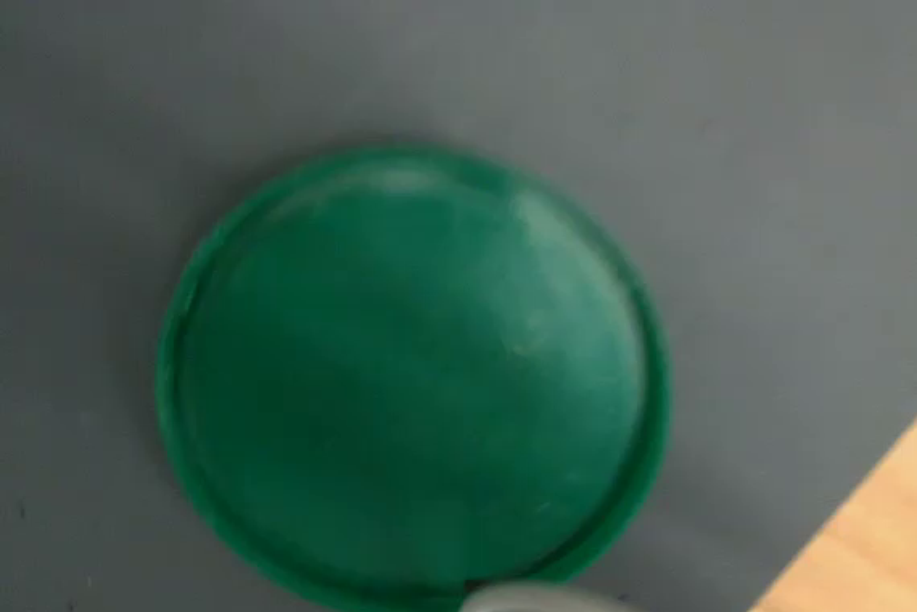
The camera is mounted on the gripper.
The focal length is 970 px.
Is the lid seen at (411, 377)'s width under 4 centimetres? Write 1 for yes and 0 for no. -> 0
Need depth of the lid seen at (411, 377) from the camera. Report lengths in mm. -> 172 millimetres
